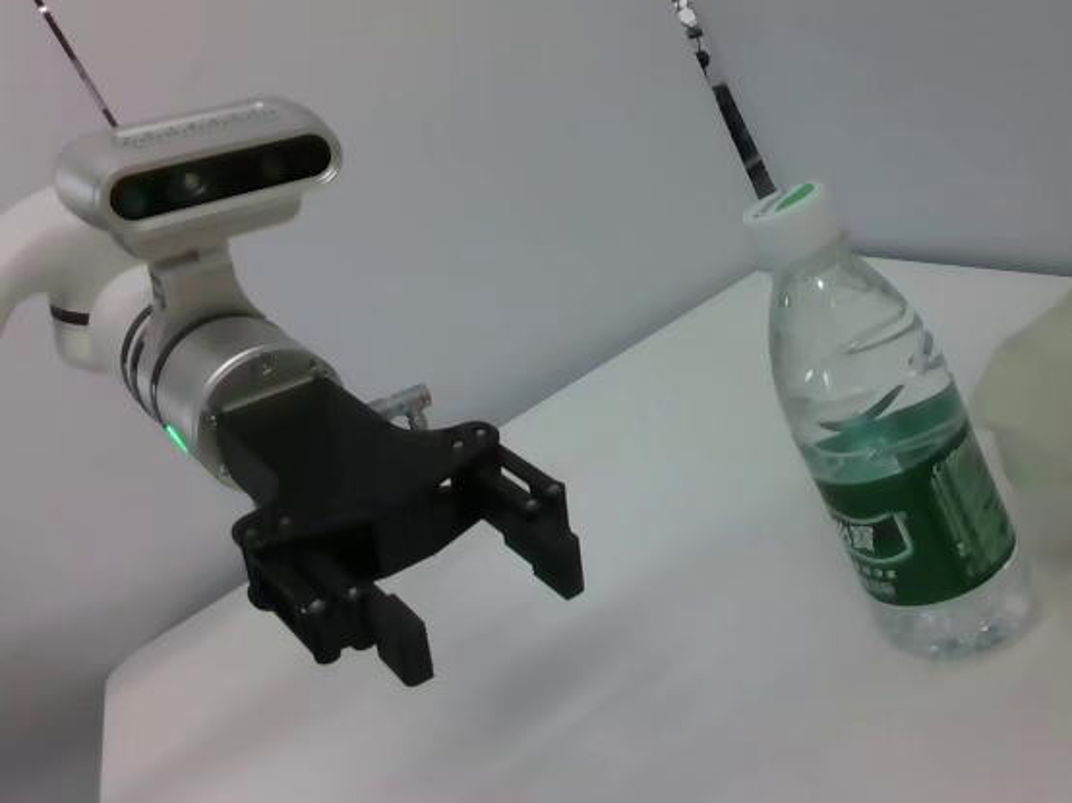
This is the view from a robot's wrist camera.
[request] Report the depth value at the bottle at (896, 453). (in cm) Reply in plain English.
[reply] The range from the camera to the bottle at (896, 453) is 40.0cm.
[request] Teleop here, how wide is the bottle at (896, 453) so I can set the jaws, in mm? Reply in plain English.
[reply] The width of the bottle at (896, 453) is 59mm.
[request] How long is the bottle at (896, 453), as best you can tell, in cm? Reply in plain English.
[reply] The longest side of the bottle at (896, 453) is approximately 18.2cm.
